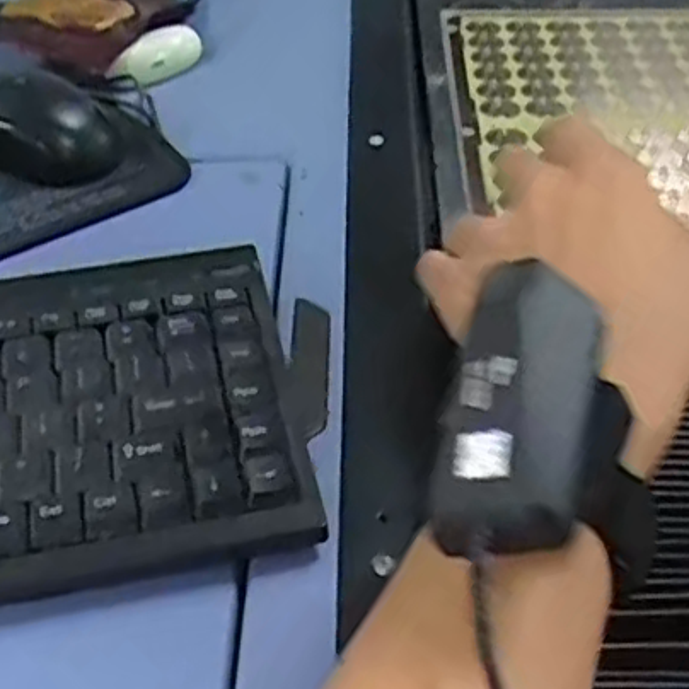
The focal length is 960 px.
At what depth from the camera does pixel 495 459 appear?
8.18 inches

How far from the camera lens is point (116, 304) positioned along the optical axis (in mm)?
371

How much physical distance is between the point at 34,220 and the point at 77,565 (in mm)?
219

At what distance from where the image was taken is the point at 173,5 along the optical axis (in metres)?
0.69

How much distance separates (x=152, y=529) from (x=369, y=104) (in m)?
0.32

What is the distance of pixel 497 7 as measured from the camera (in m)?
0.64

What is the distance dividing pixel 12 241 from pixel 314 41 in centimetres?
27.3

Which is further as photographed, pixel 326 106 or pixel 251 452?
pixel 326 106

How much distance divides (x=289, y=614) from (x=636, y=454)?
117 millimetres

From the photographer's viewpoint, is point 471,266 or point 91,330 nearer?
point 471,266

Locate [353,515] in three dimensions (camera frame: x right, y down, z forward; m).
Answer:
(0.003, 0.058, 0.322)

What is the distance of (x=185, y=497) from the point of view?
0.996ft

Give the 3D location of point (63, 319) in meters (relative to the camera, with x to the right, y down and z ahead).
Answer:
(-0.106, -0.009, 0.363)

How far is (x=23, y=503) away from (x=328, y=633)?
0.345 feet

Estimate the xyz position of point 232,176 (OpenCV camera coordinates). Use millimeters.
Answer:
(-56, -83, 481)

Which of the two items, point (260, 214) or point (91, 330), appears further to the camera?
point (260, 214)

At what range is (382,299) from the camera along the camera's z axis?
1.356ft

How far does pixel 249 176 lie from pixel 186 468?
0.21 metres

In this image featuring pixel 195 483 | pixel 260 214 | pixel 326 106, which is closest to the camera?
pixel 195 483

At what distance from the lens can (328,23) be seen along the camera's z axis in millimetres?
649

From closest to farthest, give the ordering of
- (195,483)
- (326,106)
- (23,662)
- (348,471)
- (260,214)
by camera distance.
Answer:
(23,662) < (195,483) < (348,471) < (260,214) < (326,106)

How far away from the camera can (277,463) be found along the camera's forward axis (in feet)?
1.02

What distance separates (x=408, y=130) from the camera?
20.61 inches
